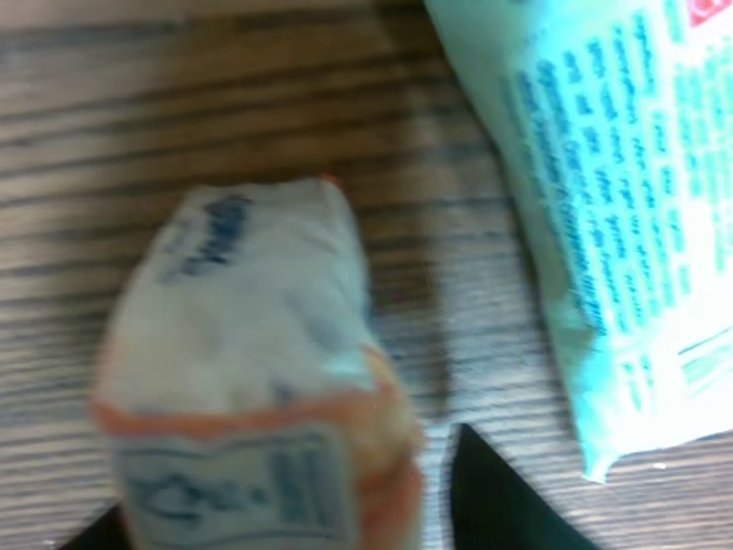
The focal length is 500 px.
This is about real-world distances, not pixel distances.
**Question:** Quick check: how far is pixel (713, 480) from pixel (90, 494)?
**Answer:** 14.2 cm

**Question:** Quick check: how far is pixel (544, 161) from pixel (730, 188)?
**Answer:** 2.3 cm

**Question:** Quick check: how far is pixel (242, 78) from pixel (40, 246)?
**Answer:** 4.5 cm

**Question:** Range to pixel (730, 188)?
**Answer:** 6.4 cm

